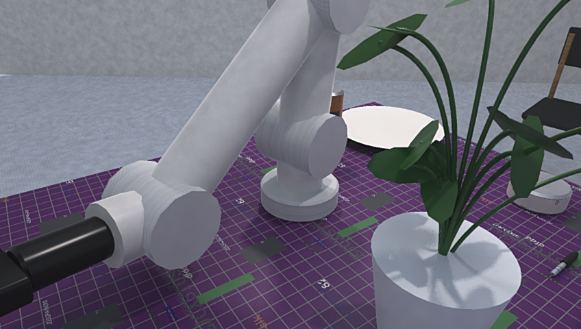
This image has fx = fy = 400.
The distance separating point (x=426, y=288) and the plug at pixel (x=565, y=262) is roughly 11.9 inches.
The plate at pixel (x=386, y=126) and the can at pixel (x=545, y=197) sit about 14.2 inches from each other.
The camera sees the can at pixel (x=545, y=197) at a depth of 23.5 inches.
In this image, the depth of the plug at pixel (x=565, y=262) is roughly 20.0 inches.
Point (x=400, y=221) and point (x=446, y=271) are 2.9 inches apart.
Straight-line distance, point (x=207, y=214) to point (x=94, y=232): 4.5 inches.
